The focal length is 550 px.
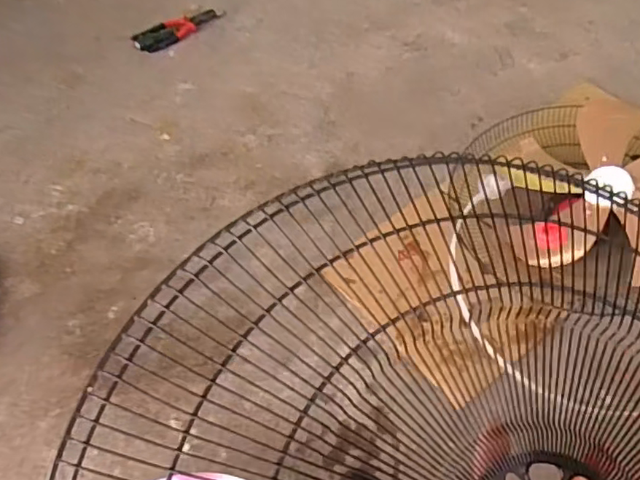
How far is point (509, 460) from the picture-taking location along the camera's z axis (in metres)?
0.262

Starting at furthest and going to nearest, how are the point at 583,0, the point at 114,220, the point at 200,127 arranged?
the point at 583,0 > the point at 200,127 > the point at 114,220

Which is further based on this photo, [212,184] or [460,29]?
[460,29]

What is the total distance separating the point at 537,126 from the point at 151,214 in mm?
797

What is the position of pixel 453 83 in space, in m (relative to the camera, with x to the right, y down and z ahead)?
(0.313, -0.357, 1.282)

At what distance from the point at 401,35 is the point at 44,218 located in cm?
94.0

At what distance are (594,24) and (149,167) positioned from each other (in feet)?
3.675

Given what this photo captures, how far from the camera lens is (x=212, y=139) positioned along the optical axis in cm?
127.2

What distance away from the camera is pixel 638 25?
1336 millimetres

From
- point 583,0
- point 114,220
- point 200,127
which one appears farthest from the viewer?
point 583,0

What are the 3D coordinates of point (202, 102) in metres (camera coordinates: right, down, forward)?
(-0.264, -0.314, 1.353)

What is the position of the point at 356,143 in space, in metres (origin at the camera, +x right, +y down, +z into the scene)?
(0.084, -0.202, 1.200)

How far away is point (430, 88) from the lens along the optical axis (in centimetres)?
126.3

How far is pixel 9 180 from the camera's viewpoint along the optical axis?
1219 millimetres

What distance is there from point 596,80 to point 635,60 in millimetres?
114

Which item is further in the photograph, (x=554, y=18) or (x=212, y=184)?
(x=554, y=18)

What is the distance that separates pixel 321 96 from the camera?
4.352ft

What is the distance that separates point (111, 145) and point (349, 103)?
0.535 meters

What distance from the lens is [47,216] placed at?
1.161 metres

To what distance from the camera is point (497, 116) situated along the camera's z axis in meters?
1.206

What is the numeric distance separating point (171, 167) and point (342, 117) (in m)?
0.385

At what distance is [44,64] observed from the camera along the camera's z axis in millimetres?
1489

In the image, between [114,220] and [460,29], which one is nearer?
[114,220]
